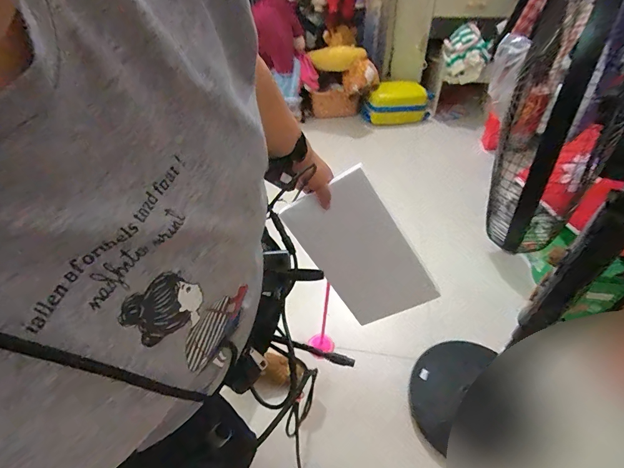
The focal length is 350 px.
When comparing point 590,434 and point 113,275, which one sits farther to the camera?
point 590,434

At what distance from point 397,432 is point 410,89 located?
2183 millimetres

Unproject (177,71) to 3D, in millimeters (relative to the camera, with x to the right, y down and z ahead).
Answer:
(-76, -92, 197)

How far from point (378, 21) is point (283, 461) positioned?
8.184 feet

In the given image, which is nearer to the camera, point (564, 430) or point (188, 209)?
point (188, 209)

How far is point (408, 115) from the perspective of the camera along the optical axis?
8.343ft

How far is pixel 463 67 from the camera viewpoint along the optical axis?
2349mm

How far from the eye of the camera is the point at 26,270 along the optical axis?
6.16 inches

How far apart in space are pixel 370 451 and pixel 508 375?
611mm

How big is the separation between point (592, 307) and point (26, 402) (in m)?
1.591

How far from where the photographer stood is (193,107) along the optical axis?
21.2cm

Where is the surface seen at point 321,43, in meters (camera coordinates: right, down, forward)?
(0.071, -1.356, 2.490)

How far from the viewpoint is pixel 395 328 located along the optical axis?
141.9cm

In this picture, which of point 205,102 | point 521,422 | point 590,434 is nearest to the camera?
point 205,102

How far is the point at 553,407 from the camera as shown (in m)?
1.196

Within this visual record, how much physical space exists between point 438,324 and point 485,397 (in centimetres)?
30.0

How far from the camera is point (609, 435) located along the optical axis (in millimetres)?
1064

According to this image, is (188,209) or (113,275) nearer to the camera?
(113,275)

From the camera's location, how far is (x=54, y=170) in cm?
15.7

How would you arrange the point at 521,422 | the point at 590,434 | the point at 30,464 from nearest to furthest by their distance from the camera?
1. the point at 30,464
2. the point at 590,434
3. the point at 521,422

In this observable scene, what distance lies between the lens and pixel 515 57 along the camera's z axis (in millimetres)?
546

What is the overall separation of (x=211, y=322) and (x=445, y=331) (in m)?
1.307

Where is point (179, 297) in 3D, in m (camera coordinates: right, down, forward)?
(-0.084, 0.040, 0.220)
